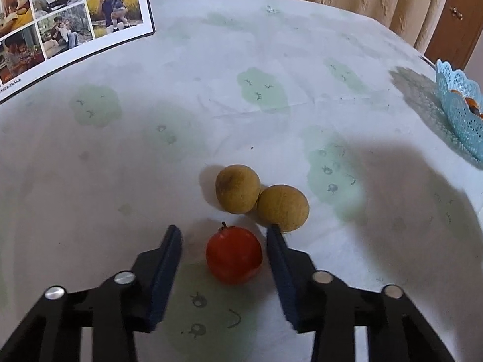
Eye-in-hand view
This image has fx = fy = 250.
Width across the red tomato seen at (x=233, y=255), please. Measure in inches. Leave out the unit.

1.1

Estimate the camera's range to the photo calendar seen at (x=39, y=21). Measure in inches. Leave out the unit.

7.2

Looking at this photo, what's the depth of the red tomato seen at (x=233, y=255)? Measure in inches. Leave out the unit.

4.1

